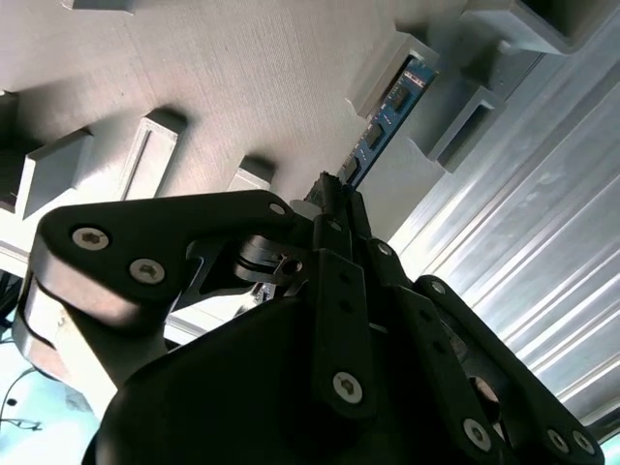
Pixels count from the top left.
Operator: In this picture, how far from the camera is pixel (293, 135) in m? Digits only.
Robot: 0.183
Operator: What is the distance between the camera and pixel (53, 16) in m? Digits only.
Robot: 0.158
Operator: Let me know the depth of pixel (426, 138). Measure in m. Digits only.
Robot: 0.170
Operator: For this image, determine the depth of pixel (442, 248). Measure in m. Digits only.
Robot: 0.220
Operator: Camera distance of pixel (151, 317) in m? Digits only.
Robot: 0.073
Operator: How far is pixel (223, 398) from where the picture was taken in m? Digits only.
Robot: 0.062
